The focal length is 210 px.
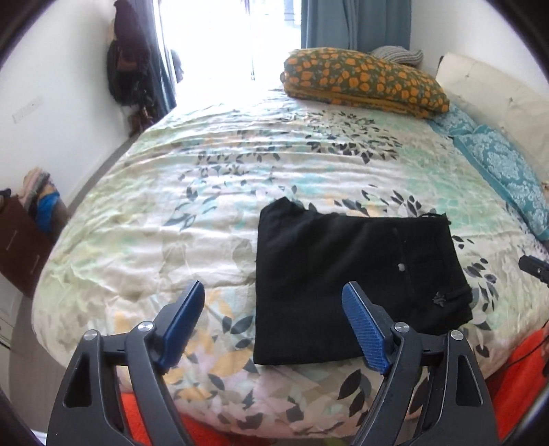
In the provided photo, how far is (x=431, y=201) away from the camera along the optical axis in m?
0.418

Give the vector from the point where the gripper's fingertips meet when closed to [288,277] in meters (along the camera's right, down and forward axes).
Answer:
(0.020, 0.027, 0.124)

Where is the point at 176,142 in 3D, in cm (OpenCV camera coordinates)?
(-32.4, -28.7, 63.0)

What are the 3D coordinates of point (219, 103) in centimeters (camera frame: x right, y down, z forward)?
(-26.7, -63.0, 92.7)

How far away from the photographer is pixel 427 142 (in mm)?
657

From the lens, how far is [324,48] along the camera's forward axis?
30.48 inches

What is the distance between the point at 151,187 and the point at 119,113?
2242mm

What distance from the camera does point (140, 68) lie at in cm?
137.5

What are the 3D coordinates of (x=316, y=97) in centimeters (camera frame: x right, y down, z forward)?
(22.5, -65.0, 90.3)

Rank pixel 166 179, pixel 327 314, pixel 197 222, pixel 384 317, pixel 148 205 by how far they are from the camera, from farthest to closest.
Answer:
pixel 166 179, pixel 148 205, pixel 197 222, pixel 327 314, pixel 384 317

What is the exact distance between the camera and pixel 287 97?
0.951 meters

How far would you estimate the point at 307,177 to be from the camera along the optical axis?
0.464 meters

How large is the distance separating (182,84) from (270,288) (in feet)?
11.086

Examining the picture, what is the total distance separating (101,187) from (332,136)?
76.0 cm

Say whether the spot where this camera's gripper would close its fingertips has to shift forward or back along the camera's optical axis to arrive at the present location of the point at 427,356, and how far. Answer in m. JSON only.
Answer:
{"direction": "back", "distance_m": 0.075}

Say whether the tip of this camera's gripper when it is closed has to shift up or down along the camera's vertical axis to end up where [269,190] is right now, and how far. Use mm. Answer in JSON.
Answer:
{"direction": "up", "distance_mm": 110}

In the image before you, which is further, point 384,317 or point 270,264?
point 270,264

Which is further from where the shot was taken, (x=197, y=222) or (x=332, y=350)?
(x=197, y=222)

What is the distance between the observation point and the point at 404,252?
0.254m

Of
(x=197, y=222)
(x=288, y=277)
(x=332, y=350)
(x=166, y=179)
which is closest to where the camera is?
(x=332, y=350)

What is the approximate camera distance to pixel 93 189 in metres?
0.491

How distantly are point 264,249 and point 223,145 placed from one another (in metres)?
0.420

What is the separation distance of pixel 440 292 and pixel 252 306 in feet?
0.841

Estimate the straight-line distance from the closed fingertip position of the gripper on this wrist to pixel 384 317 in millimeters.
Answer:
73

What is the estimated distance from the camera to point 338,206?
1.305ft

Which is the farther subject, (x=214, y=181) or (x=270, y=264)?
(x=214, y=181)

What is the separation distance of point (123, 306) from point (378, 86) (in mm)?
1215
